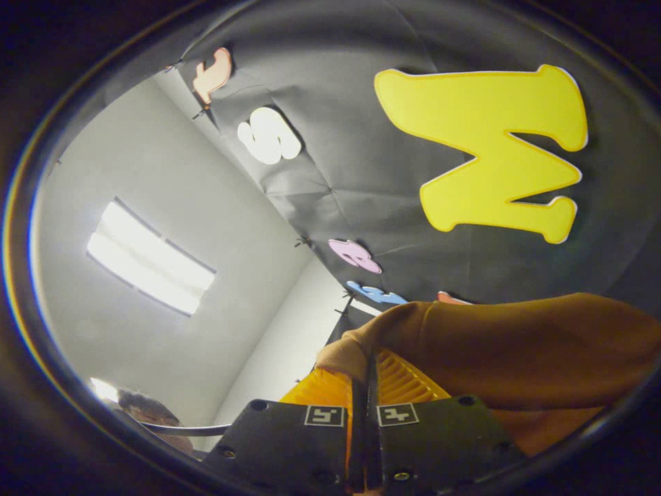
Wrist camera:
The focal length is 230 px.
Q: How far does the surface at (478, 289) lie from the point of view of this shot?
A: Looks like 0.475m.
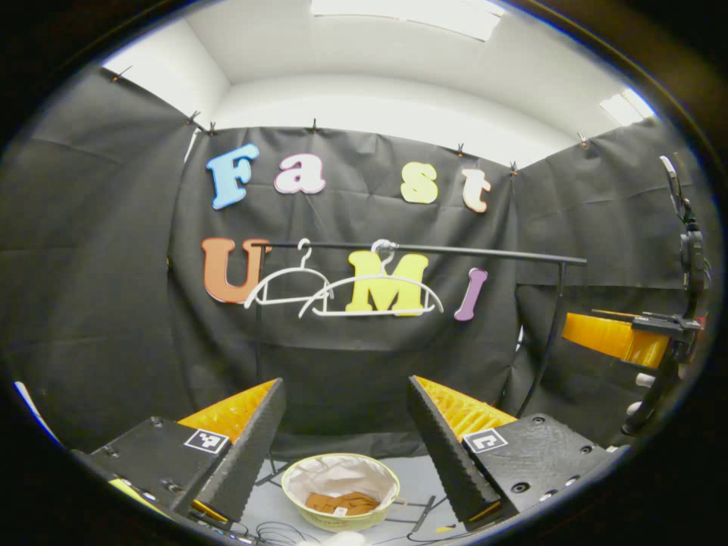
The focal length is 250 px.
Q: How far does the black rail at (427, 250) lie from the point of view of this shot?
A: Looks like 0.493m.
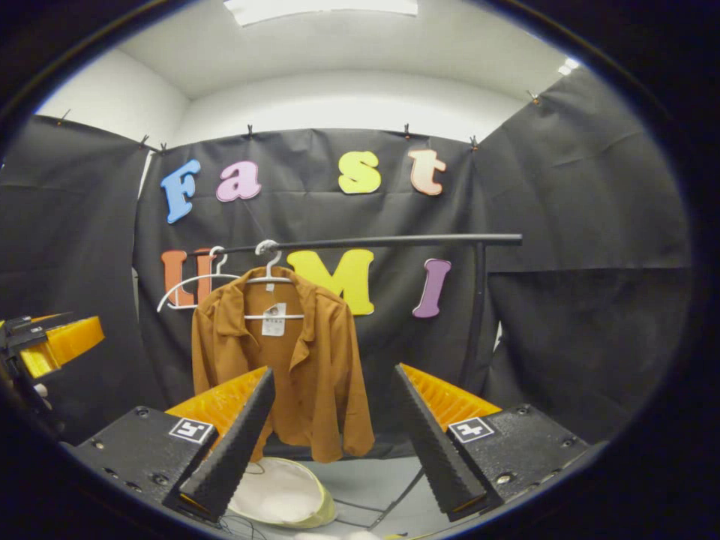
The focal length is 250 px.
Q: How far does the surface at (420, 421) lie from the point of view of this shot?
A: Looks like 0.091m.
